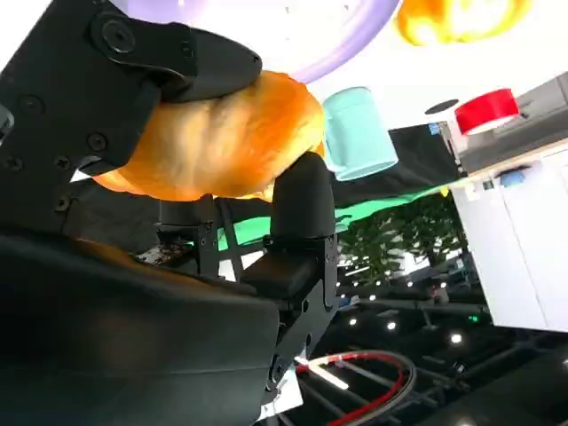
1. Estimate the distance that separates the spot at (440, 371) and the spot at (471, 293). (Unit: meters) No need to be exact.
1.1 m
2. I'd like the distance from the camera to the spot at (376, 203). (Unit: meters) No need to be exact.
1.0 m
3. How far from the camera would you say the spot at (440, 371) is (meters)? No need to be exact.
4.4 m
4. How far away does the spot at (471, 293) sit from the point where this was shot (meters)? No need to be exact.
4.6 m
